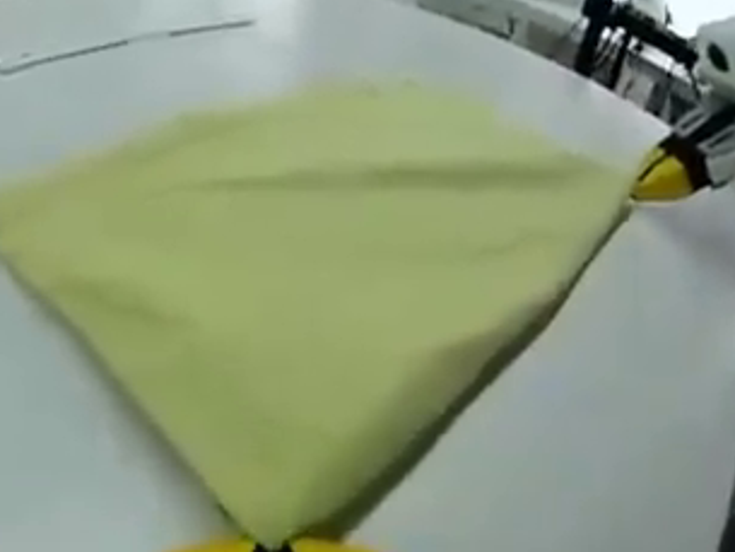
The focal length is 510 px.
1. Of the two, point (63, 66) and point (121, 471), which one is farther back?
Of the pair point (63, 66) and point (121, 471), the one farther out is point (63, 66).
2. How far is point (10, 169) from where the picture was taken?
Seen from the camera, point (10, 169) lies at a depth of 229 mm.
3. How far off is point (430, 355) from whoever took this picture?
The scene depth at point (430, 355) is 174 mm.
